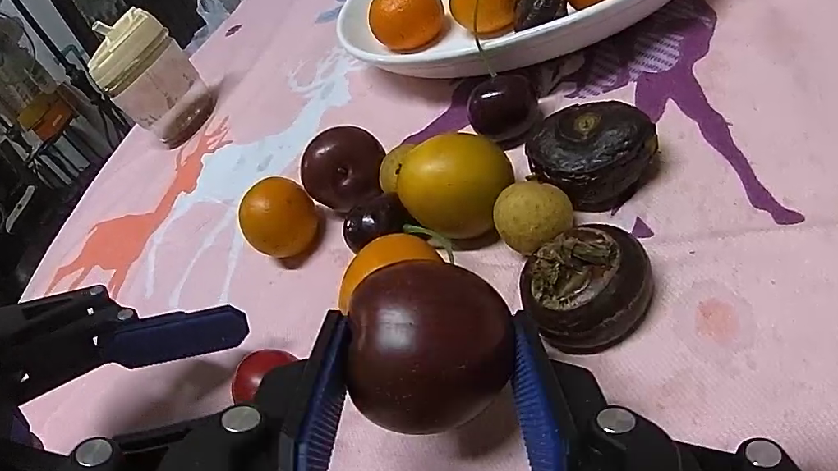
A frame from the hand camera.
Input: Turning the image 90 degrees clockwise, in which half would the cream lid land, bottom or top?
Output: top
Input: Would cropping away the right half of this picture keep the cream lid in view?
Output: yes
